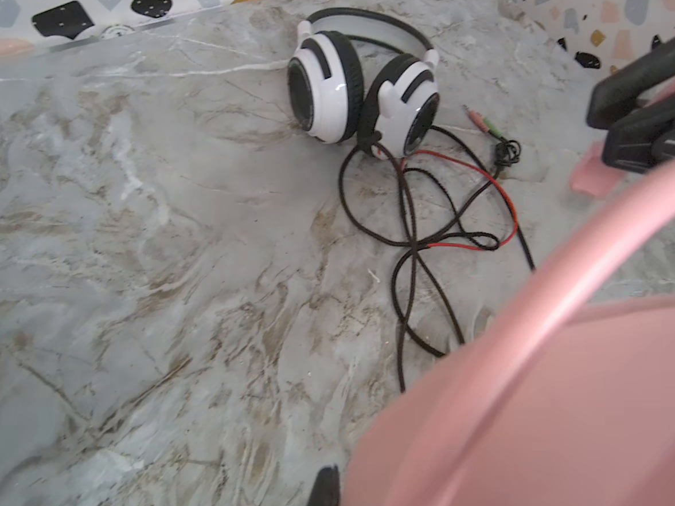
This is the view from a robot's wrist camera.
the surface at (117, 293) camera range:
14 in.
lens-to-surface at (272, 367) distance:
13 in.
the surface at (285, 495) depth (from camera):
11 in.
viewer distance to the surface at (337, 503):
3 in.
